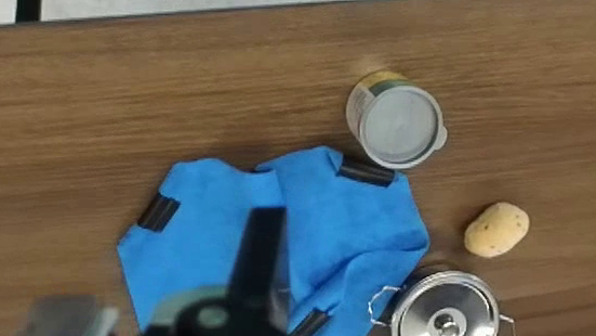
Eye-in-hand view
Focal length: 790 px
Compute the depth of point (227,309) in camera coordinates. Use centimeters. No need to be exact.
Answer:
It's 12 cm away.
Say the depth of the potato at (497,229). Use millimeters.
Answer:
The camera is 702 mm from the potato at (497,229).
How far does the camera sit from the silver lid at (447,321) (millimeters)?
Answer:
The silver lid at (447,321) sits about 711 mm away.
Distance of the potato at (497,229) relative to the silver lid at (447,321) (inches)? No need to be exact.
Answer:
Around 4 in.
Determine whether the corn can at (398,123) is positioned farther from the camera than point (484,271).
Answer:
No
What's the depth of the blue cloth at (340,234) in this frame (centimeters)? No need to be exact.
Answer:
About 70 cm.
